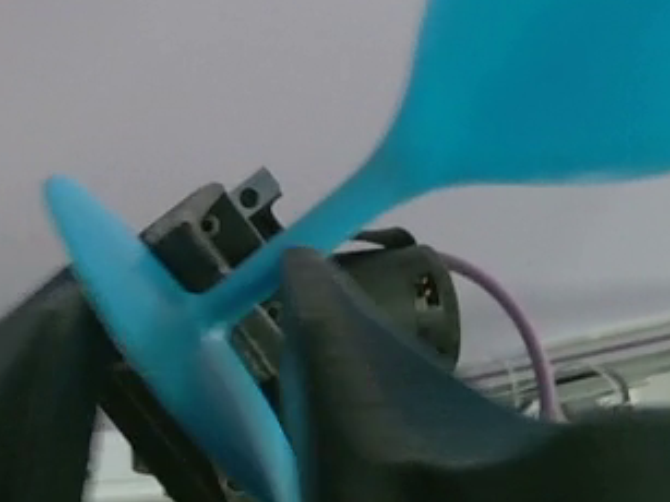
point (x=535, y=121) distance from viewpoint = 14.3 cm
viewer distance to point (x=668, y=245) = 81.9 cm
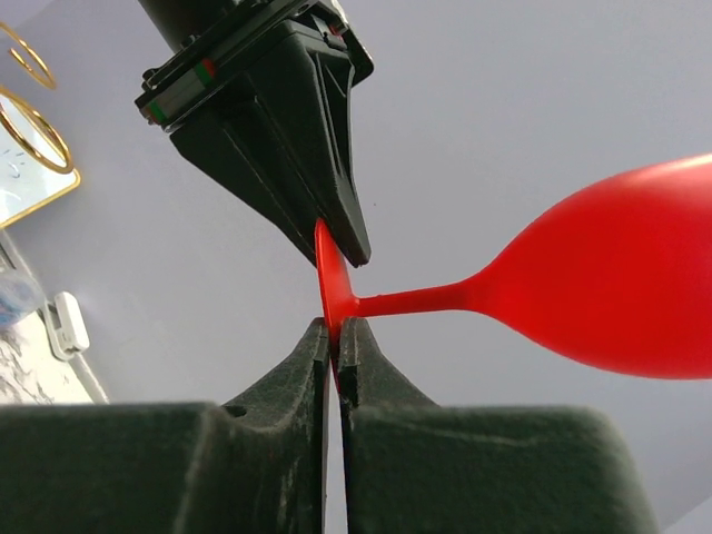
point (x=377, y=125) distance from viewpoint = 66.4 cm
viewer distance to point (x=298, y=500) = 6.0 cm
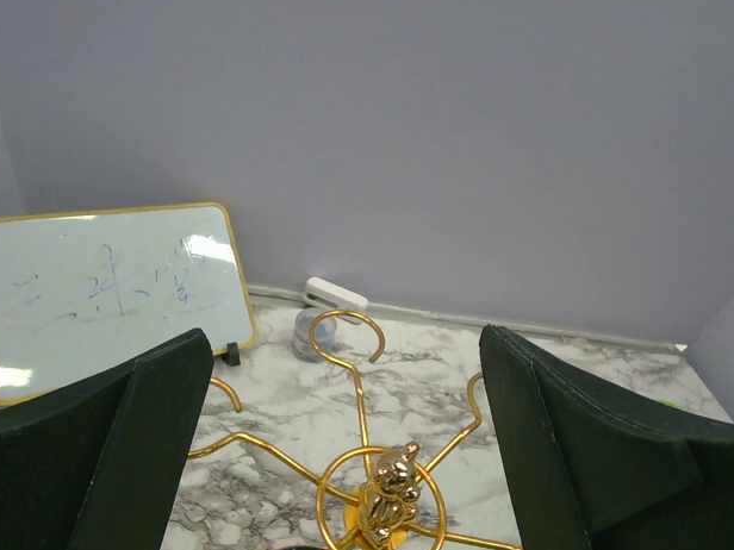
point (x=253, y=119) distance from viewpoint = 59.5 cm
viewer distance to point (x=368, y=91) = 58.1 cm
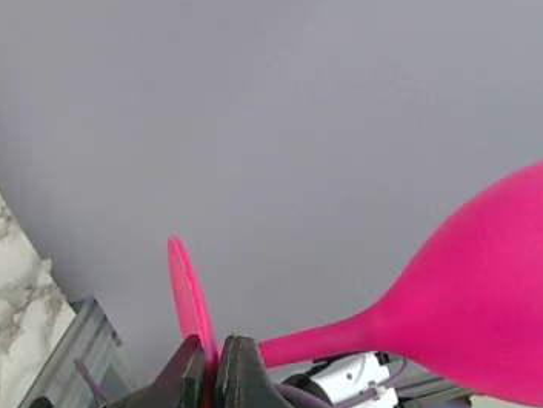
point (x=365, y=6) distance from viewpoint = 68.9 cm
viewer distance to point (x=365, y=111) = 73.3 cm
